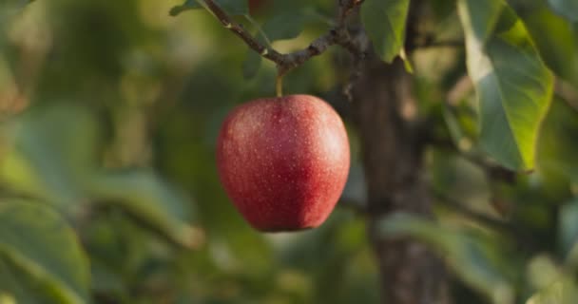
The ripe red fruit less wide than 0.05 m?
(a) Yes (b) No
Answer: b
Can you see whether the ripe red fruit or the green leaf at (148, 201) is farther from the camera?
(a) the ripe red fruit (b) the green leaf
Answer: b
